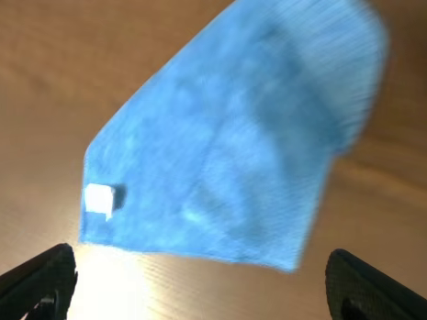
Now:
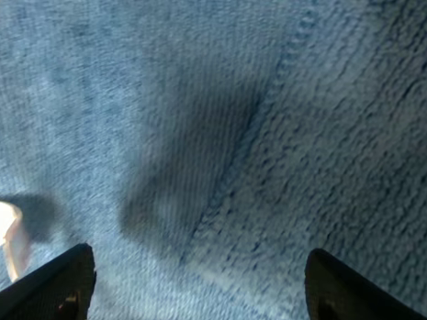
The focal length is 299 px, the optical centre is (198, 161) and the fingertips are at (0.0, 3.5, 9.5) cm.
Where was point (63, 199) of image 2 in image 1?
[133, 187]
